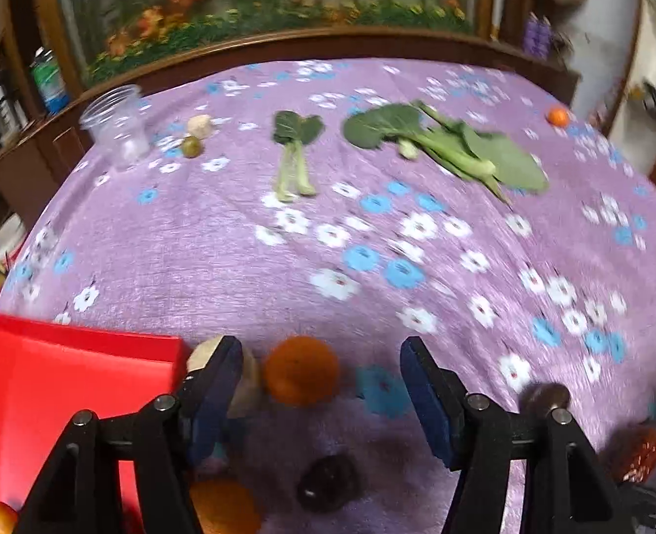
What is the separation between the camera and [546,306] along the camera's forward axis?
15.9 cm

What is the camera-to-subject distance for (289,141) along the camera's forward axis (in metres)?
0.272

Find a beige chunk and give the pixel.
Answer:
(246, 386)

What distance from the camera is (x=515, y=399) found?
0.417 feet

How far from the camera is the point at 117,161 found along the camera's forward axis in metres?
0.276

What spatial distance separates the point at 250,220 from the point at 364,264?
90 mm

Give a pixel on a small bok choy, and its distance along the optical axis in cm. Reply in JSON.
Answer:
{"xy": [295, 157], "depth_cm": 25.5}

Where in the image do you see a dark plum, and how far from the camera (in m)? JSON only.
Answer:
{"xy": [328, 482], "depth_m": 0.097}

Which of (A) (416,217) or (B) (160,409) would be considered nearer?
(B) (160,409)

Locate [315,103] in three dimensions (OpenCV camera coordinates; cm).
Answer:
(-1.5, -20.9, 34.7)

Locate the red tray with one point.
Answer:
[44, 388]

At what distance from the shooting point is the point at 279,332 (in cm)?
16.0

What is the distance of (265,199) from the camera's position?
0.746 ft

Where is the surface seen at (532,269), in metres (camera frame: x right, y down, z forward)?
(0.143, 0.003, 0.177)

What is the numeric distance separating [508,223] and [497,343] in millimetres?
106

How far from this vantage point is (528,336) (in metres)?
0.148

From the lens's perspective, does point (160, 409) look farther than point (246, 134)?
No

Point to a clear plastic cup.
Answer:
(117,129)

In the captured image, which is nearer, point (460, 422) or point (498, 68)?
point (460, 422)

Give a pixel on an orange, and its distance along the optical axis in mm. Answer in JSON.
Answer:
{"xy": [301, 370], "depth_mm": 124}

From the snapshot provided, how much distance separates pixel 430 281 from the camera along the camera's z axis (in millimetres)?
174

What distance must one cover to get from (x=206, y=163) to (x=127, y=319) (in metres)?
0.171

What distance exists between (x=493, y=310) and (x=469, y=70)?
54.5 centimetres
